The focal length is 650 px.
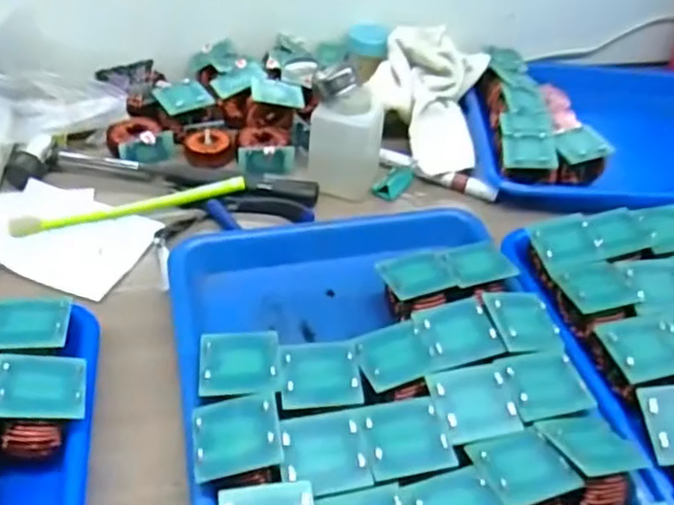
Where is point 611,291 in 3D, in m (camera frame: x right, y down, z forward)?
(0.191, 0.027, 0.451)

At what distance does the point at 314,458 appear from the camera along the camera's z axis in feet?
1.12

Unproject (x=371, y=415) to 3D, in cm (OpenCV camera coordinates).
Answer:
(1.9, 9.1, 36.3)

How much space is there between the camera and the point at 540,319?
0.44 m

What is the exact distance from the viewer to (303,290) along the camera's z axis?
50.0 centimetres

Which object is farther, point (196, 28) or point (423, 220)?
point (196, 28)

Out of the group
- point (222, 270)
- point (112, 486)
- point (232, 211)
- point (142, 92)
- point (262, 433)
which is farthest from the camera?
point (142, 92)

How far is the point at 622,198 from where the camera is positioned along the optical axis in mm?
559

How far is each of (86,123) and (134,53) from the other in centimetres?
12.0

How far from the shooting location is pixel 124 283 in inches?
19.54

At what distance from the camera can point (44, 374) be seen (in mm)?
372

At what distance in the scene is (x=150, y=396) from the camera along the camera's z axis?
432mm

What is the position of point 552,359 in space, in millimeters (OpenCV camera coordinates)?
(135, 67, 408)

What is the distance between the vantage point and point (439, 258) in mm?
474

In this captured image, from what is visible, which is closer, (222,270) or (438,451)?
(438,451)

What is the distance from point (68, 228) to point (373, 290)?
25.7cm

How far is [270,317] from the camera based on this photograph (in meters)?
0.48

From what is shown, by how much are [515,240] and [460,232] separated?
0.04 meters

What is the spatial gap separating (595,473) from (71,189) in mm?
464

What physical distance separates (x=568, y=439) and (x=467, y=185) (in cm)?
30.5

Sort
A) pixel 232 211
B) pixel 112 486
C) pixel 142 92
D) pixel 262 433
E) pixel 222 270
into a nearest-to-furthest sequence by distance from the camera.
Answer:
pixel 262 433 → pixel 112 486 → pixel 222 270 → pixel 232 211 → pixel 142 92

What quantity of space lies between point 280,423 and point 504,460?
12.3cm

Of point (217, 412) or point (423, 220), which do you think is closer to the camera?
point (217, 412)
